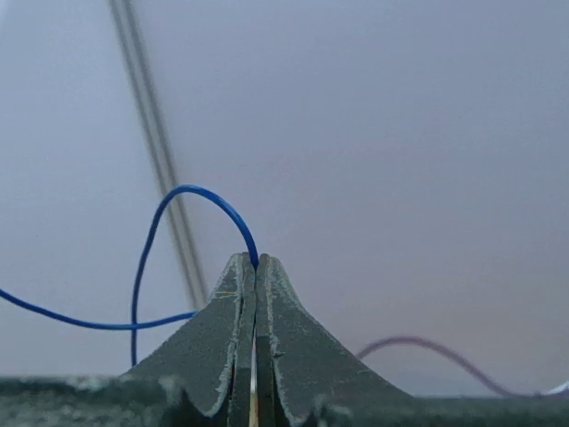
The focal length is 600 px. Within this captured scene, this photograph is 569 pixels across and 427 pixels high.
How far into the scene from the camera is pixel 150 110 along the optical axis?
1.030m

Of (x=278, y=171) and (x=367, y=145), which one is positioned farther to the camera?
(x=278, y=171)

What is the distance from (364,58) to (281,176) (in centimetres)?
24.0

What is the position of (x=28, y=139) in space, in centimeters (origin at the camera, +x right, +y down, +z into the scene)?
(-36.3, -10.5, 82.9)

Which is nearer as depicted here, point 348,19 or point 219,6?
point 348,19

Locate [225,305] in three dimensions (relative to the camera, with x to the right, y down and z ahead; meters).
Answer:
(-0.011, 0.016, 0.108)

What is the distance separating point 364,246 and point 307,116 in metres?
0.226

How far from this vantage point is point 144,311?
106.4 cm

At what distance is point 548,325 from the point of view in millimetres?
888

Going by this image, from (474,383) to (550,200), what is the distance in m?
0.335

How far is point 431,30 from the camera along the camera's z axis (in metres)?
0.788

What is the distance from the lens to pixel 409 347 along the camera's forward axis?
39.55 inches

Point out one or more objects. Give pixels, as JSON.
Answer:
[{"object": "blue cable", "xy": [76, 322]}]

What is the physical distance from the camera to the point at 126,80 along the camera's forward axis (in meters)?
1.001

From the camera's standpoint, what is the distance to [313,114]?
0.909 meters

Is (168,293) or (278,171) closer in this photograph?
(278,171)

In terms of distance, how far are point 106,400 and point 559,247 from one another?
2.919 feet

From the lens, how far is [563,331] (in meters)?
0.880
